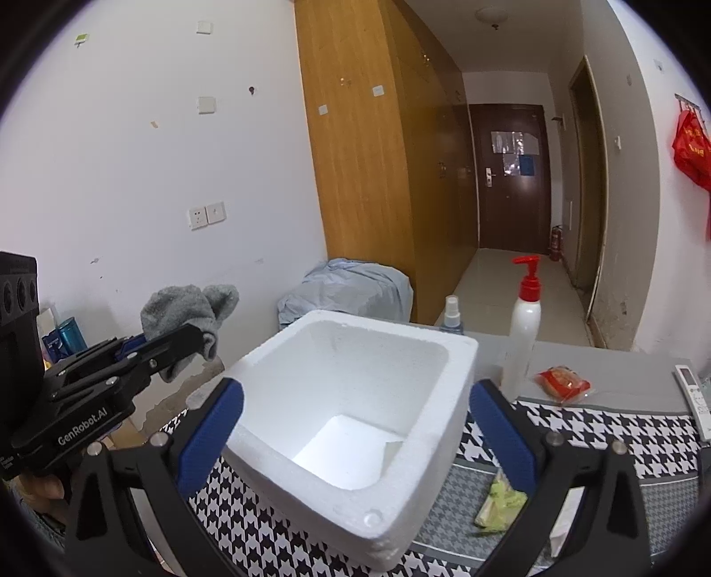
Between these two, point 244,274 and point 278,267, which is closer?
point 244,274

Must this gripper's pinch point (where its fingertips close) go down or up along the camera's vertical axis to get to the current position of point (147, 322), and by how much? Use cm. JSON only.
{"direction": "up", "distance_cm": 2.4}

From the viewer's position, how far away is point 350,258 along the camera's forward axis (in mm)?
1667

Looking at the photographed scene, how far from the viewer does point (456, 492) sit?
0.224 metres

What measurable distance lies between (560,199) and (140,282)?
4114mm

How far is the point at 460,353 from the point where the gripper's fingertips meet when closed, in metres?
0.104

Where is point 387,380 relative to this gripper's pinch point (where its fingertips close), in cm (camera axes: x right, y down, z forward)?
(3.1, 4.2, 13.6)

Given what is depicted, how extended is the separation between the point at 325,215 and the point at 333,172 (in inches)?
10.91

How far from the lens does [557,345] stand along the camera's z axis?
1.304 ft

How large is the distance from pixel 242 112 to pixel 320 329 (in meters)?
1.308

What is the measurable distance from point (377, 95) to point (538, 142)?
2.764 meters

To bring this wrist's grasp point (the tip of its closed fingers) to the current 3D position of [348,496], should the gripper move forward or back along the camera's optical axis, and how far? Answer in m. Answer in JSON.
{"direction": "back", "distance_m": 0.022}

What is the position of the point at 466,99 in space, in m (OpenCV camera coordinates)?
(1.478, -2.720, 2.667)

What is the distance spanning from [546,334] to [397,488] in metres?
1.976

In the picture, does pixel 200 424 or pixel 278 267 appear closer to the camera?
pixel 200 424

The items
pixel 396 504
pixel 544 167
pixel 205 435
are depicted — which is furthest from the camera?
pixel 544 167

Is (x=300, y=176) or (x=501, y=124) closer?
(x=300, y=176)

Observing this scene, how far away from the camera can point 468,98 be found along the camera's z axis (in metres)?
2.651

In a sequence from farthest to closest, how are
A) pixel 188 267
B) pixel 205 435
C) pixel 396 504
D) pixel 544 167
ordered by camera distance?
pixel 544 167, pixel 188 267, pixel 396 504, pixel 205 435

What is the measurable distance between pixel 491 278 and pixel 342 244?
1.734 m

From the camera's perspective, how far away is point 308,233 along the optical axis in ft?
5.114

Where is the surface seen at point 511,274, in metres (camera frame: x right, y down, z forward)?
(1.675, -0.304, 2.590)

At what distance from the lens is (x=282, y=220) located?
1.372m

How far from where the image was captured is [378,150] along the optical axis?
1.258 m

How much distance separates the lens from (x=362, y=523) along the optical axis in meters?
0.093

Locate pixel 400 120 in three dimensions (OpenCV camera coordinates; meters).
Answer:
(0.219, -0.902, 1.121)

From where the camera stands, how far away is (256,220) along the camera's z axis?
4.056 feet
